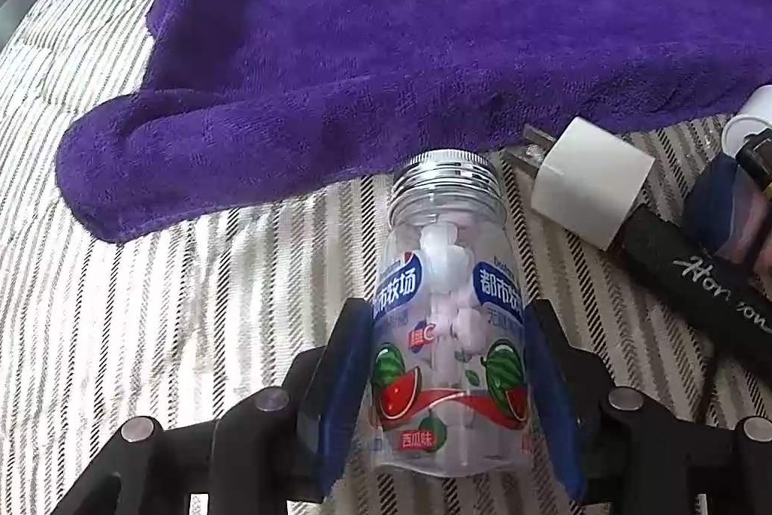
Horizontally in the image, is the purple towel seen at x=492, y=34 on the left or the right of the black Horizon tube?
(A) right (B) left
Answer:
(B) left
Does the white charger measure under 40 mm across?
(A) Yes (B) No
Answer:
(A) Yes
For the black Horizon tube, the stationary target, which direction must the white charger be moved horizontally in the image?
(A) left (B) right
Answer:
(B) right
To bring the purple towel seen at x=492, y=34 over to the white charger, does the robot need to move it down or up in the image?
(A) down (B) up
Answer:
(A) down
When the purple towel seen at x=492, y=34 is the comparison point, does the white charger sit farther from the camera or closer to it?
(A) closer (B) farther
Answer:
(A) closer
